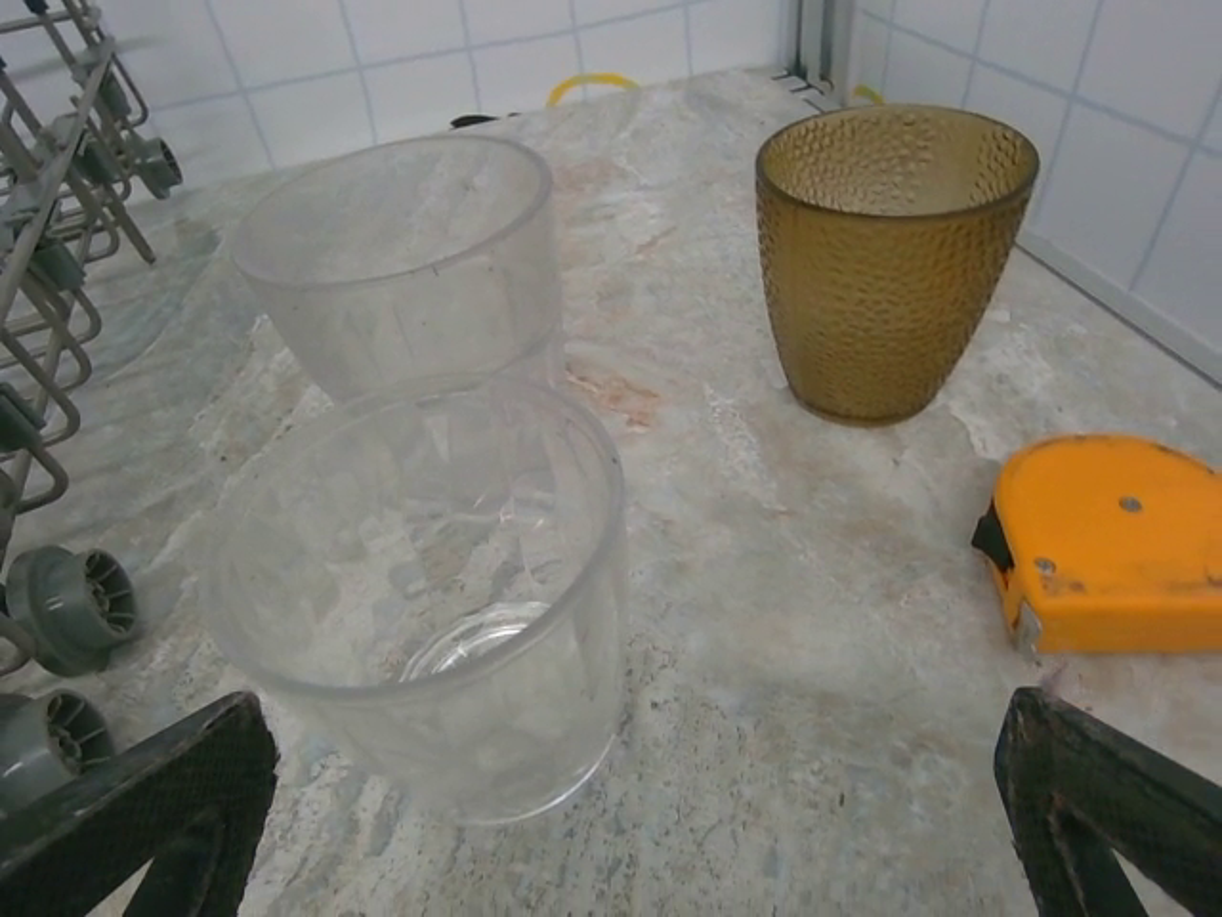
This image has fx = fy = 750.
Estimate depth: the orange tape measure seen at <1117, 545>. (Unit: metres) I'd estimate 0.174 metres.
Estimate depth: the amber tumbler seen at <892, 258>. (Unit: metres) I'd estimate 0.186 metres.
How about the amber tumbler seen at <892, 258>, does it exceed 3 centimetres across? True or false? True.
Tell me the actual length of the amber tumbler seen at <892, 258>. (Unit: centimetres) It's 9.6 centimetres long.
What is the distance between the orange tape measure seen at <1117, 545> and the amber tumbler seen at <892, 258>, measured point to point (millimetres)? 86 millimetres
